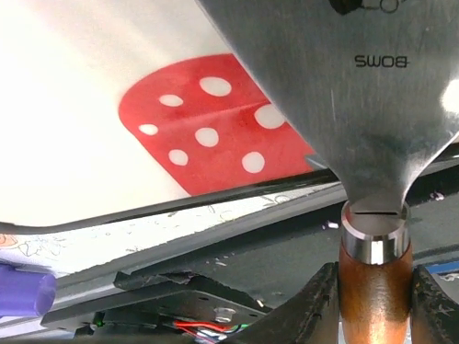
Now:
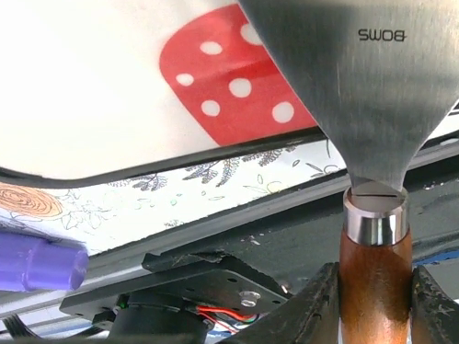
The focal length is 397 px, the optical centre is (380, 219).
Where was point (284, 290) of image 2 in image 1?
[260, 304]
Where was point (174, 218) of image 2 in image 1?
[134, 244]
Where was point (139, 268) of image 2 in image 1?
[111, 286]
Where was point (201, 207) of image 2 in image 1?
[158, 235]
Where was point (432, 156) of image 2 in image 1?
hidden
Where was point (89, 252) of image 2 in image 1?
[56, 275]
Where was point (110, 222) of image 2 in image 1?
[70, 249]
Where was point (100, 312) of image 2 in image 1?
[81, 326]
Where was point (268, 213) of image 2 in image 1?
[228, 238]
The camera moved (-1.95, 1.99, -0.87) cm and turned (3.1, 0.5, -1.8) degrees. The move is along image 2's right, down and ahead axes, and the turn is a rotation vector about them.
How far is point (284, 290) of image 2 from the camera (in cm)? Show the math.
Same point in image 1: (260, 304)
Lens distortion: small
With the camera's turn undone = (260, 304) rotated by (-3.1, -0.5, 1.8) degrees = (252, 323)
Parallax in y = 323 - 290 = 33 px
Pixels from centre = 323 - 219 = 104 px
Depth = (focal length · move down - pixels from centre · move ahead) / parallax = (397 · 1.99 - 104 · (-0.87)) / 33 = (790.03 - (-90.48)) / 33 = 880.51 / 33 = 26.7 cm
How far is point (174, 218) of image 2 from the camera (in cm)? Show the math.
Same point in image 1: (134, 244)
Lens distortion: small
With the camera's turn undone = (134, 244) rotated by (-3.1, -0.5, 1.8) degrees = (127, 258)
Parallax in x = 127 - 174 = -47 px
Pixels from centre = 127 - 380 = -253 px
Depth = (focal length · move right - pixels from centre · move ahead) / parallax = (397 · (-1.95) - (-253) · (-0.87)) / (-47) = (-774.15 - 220.11) / (-47) = -994.26 / (-47) = 21.2 cm
